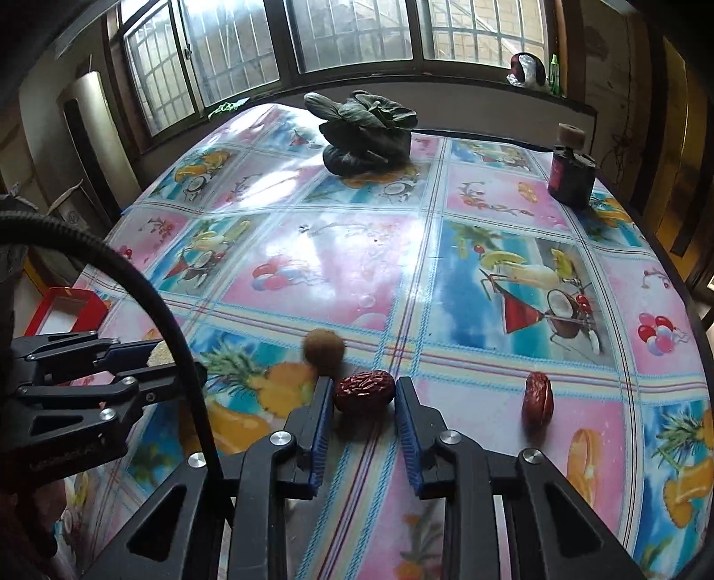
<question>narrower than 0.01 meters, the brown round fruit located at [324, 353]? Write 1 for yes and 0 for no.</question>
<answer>0</answer>
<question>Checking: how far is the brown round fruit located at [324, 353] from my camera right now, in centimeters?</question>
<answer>13.3</answer>
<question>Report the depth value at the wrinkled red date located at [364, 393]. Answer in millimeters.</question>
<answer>120</answer>
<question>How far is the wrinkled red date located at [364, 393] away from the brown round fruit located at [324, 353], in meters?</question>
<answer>0.029</answer>
